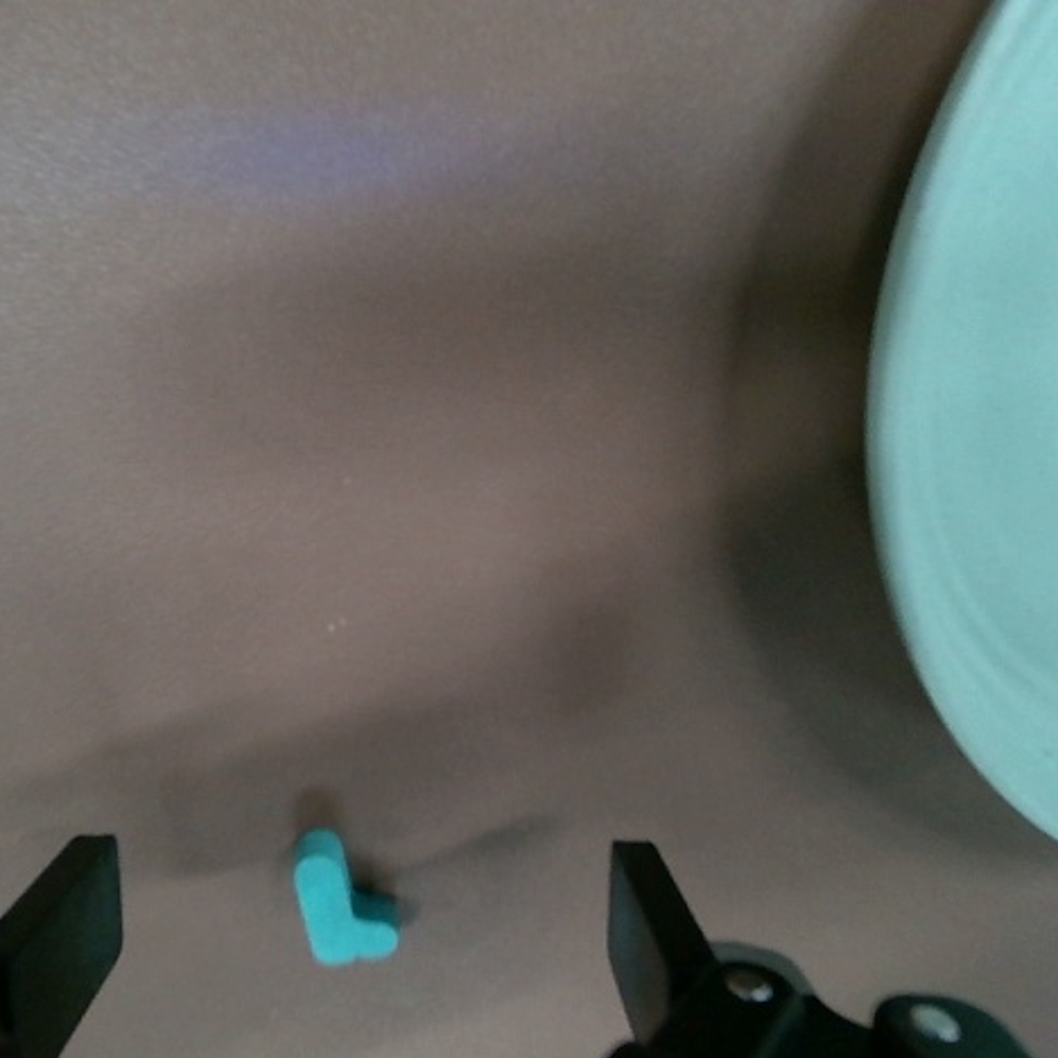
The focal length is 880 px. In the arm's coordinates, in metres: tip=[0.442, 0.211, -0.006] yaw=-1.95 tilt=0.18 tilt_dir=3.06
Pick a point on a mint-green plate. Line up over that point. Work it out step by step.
Mint-green plate: pixel (1009, 356)
Going straight down, the gripper lands at: (372, 854)
Gap right in the image ≈ 0.105 m
Gap up in the image ≈ 0.091 m
Image right, in the arm's axes = (cos(yaw), sin(yaw)) = (cos(-1.95), sin(-1.95)) = (-0.370, -0.929)
Image up, in the arm's axes = (-sin(yaw), cos(yaw)) = (0.929, -0.370)
Move = gap right · image right + gap up · image up = 0.105 · (-0.370, -0.929) + 0.091 · (0.929, -0.370) = (0.046, -0.131) m
Goal = tip + move = (0.442, 0.211) + (0.046, -0.131) = (0.488, 0.080) m
Length of the move = √(0.046² + (-0.131)²) = 0.139 m
Already lined up (within 0.02 m)? 0.139 ≥ 0.02, so no
